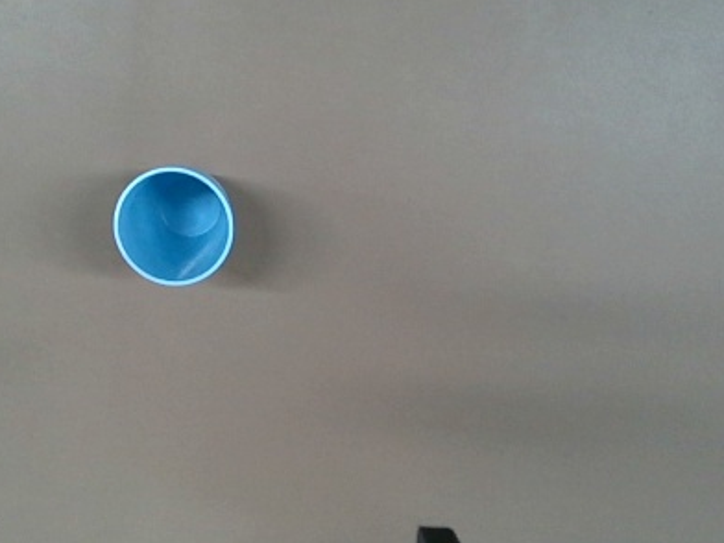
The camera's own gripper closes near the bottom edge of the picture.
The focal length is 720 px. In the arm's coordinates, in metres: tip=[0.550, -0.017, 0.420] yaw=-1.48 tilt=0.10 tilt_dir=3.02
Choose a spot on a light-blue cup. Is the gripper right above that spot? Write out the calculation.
Light-blue cup: pixel (174, 218)
Where the gripper would land: (251, 246)
Error right in the image ≈ -0.061 m
Error up in the image ≈ 0.024 m
Image right, in the arm's axes = (cos(yaw), sin(yaw)) = (cos(-1.48), sin(-1.48)) = (0.091, -0.996)
Image up, in the arm's axes = (-sin(yaw), cos(yaw)) = (0.996, 0.091)
Move = error right × image right + error up × image up = -0.061 × (0.091, -0.996) + 0.024 × (0.996, 0.091) = (0.018, 0.063) m
Goal = tip + move = (0.550, -0.017) + (0.018, 0.063) = (0.568, 0.046) m
Distance to move = √(0.018² + 0.063²) = 0.066 m
Lined up (within 0.02 m)? 0.066 ≥ 0.02, so no
